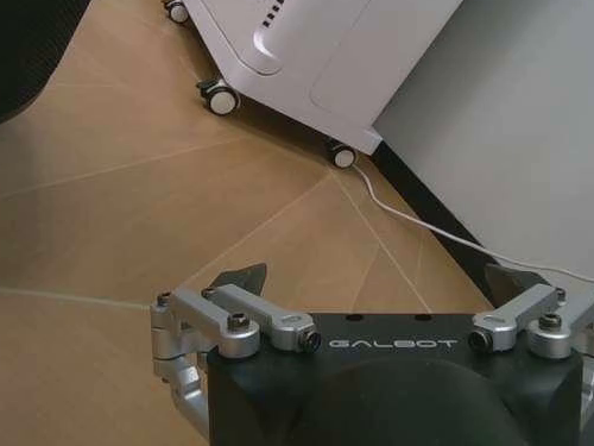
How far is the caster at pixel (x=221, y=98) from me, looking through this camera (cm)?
76 cm.
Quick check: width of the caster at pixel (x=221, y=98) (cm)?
5 cm.
